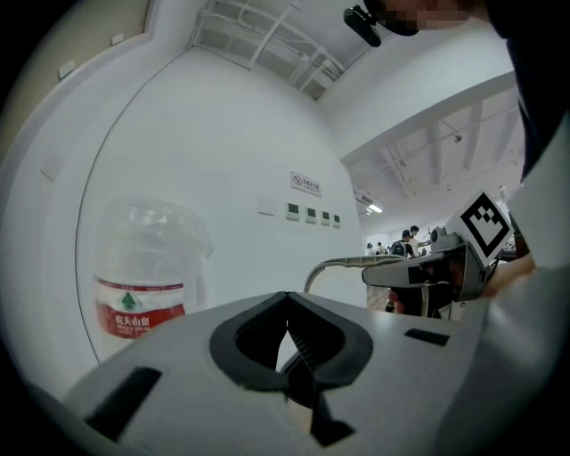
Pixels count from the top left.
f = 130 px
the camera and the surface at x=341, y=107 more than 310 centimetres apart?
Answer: No.
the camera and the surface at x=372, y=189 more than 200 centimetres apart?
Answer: Yes.
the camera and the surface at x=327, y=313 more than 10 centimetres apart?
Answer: No.
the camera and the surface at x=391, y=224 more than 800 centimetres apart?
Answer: No.
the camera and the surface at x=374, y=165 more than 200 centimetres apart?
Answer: Yes.
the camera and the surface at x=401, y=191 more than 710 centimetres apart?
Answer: No.
